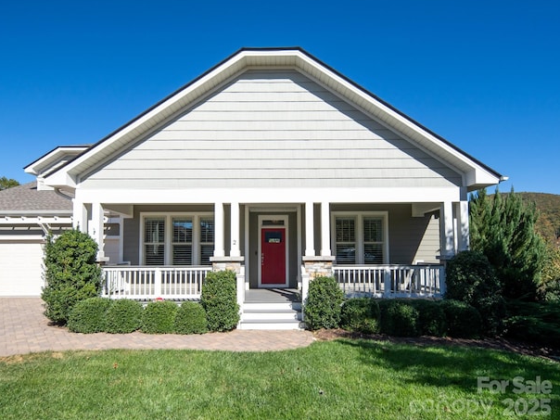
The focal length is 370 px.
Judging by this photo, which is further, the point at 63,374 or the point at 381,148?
the point at 381,148

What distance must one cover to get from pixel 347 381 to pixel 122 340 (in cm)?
499

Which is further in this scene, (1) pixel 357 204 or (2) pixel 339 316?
(1) pixel 357 204

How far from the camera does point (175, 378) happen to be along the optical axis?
5389 millimetres

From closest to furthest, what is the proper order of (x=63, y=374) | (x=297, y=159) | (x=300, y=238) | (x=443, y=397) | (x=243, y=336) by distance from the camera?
1. (x=443, y=397)
2. (x=63, y=374)
3. (x=243, y=336)
4. (x=297, y=159)
5. (x=300, y=238)

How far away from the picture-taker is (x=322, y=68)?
9.39 m

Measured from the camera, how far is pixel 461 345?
7530mm

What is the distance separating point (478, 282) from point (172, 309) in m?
7.13

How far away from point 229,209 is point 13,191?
39.4 ft

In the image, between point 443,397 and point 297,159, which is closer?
point 443,397

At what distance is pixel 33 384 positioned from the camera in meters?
5.20

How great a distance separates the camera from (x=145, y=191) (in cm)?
956

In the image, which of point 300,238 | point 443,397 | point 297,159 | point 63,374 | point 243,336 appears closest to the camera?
point 443,397

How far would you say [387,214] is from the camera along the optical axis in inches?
484

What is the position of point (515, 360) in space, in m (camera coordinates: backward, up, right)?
(-6.39, -2.60, 4.07)

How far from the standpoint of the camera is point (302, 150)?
9.68 metres

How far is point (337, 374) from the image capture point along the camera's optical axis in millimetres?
5558

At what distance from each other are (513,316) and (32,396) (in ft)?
30.2

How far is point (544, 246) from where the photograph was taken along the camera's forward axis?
42.4 ft

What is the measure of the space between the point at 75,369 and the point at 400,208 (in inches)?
402

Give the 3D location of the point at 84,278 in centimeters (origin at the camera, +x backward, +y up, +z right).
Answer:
(-890, -167, -477)

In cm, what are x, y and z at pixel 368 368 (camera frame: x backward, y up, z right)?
(-579, -249, 139)

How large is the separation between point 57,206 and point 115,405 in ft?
42.6
